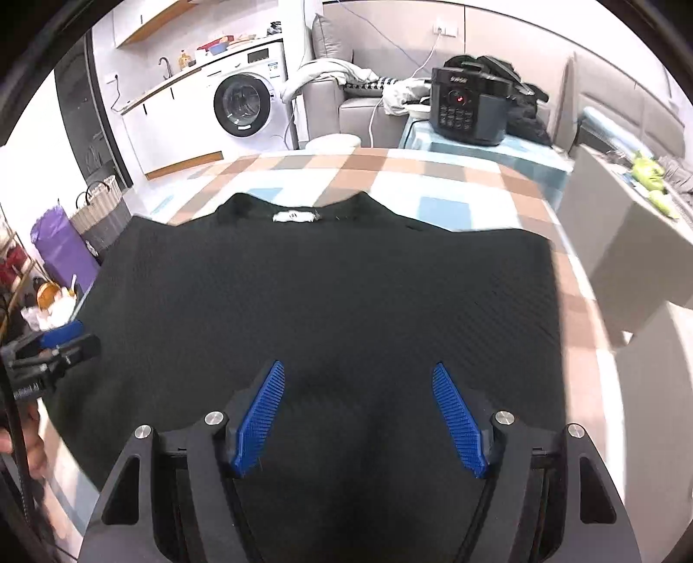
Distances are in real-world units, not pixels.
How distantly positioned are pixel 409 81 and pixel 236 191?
137.1cm

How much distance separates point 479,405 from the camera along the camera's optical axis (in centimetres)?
7.5

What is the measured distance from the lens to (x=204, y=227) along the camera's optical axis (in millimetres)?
290

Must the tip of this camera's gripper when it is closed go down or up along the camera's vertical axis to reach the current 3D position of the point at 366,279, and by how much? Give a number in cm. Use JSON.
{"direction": "up", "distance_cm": 5.3}

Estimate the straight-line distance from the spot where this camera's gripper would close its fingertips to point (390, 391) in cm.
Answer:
3.9

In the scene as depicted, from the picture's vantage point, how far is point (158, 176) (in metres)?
2.11

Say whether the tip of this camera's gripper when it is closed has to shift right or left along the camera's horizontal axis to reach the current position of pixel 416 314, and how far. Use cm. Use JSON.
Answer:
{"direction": "right", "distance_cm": 4.1}

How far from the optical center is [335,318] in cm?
19.1

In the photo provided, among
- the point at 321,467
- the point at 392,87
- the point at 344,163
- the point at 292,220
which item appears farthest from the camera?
the point at 392,87

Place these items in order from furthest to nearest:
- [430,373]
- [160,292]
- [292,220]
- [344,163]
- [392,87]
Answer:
[392,87] → [344,163] → [292,220] → [160,292] → [430,373]

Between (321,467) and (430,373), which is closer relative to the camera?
(321,467)

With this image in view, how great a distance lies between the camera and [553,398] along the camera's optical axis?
13.6 centimetres

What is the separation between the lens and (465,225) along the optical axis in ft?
0.94

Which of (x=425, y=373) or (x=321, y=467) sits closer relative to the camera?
(x=321, y=467)

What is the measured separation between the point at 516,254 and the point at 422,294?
4.12 inches

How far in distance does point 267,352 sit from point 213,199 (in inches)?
13.58

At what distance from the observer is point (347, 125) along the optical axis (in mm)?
1367

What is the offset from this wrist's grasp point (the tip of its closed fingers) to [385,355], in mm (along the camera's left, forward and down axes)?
(-17, 42, 0)

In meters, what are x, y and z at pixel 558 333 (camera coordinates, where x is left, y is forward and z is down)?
(-0.158, 0.163, 0.026)

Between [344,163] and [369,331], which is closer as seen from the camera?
[369,331]

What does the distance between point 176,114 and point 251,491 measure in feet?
9.33

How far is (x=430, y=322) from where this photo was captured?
182 mm

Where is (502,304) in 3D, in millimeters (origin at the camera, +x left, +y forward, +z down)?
(-113, 186, 4)

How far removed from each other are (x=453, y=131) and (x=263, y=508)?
3.264 ft

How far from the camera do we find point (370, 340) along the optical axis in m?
0.18

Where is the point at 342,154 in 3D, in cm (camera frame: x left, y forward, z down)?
(2.7, 43.9, -26.7)

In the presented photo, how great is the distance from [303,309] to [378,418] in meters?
0.10
